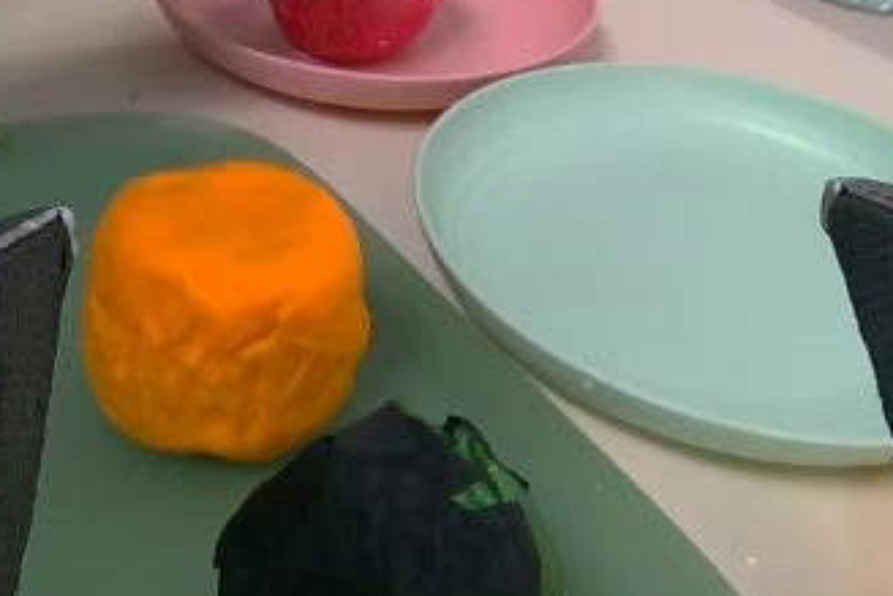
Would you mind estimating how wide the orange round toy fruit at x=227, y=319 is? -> 63 mm
